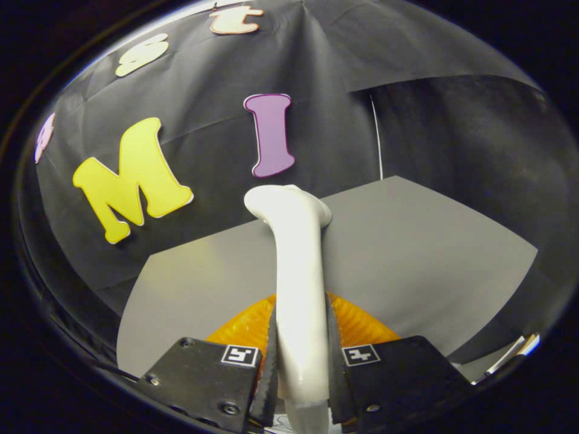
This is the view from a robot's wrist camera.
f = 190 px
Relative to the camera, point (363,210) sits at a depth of 10.4 in.
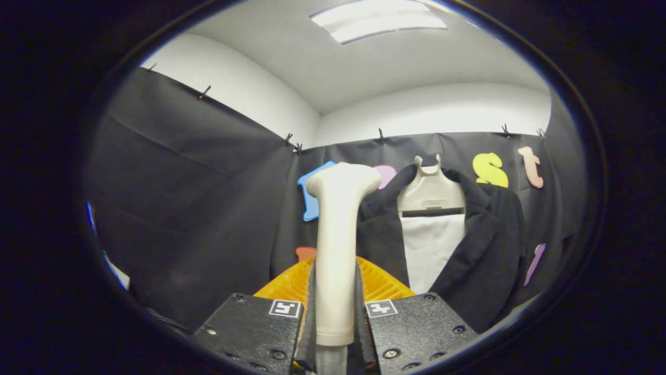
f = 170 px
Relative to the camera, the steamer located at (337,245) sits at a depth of 4.5 in.
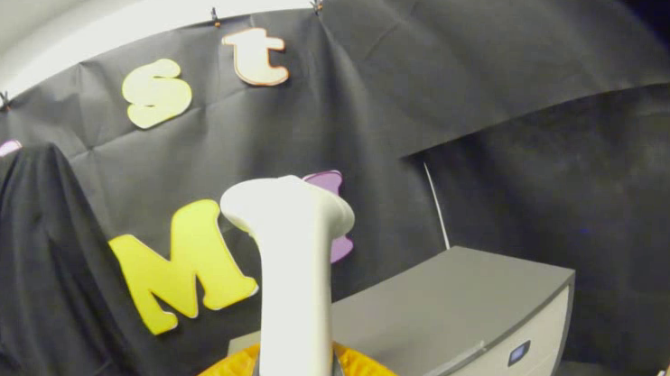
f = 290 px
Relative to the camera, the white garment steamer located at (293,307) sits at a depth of 4.4 in.
